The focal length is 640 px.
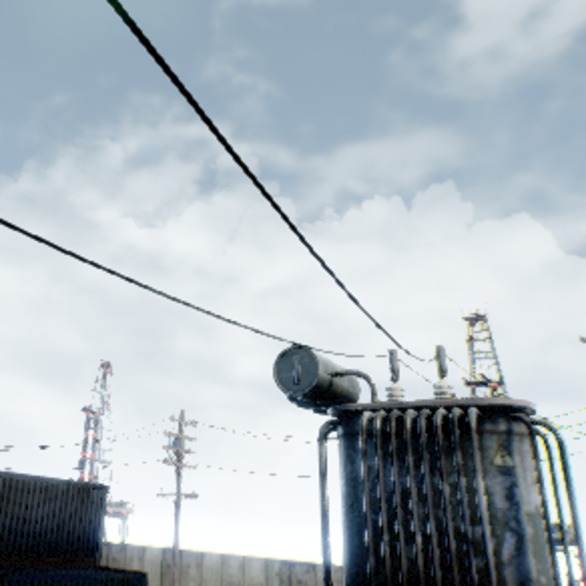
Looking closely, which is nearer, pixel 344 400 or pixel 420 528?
pixel 420 528

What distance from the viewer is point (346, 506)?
10.2 meters

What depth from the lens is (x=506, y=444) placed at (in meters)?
9.57

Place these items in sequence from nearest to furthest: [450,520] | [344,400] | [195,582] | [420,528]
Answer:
[450,520] < [420,528] < [344,400] < [195,582]

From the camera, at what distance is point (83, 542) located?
2514 cm

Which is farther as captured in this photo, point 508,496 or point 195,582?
point 195,582

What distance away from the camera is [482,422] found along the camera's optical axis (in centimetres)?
969

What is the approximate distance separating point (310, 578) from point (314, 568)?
47 centimetres

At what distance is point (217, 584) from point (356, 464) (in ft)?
85.1

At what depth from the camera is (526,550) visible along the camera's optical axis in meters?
9.18

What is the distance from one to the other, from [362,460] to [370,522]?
0.79 m

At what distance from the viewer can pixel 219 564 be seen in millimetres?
33140

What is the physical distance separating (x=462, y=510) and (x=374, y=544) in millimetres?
1517

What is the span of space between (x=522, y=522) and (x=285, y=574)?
81.4 ft

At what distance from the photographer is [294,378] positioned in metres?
10.7

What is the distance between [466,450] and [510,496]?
72 cm

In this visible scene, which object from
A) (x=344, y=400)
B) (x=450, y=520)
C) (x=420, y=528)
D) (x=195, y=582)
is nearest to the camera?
(x=450, y=520)

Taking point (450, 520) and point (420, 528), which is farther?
point (420, 528)

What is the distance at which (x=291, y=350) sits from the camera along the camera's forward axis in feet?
35.6

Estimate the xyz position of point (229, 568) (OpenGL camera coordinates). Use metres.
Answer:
(-3.47, -13.37, -32.87)

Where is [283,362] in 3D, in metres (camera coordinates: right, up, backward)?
(-0.26, -1.11, -10.86)

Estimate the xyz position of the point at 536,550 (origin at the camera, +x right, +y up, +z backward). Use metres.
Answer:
(2.87, -3.17, -9.26)

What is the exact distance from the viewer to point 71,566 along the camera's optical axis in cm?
2422
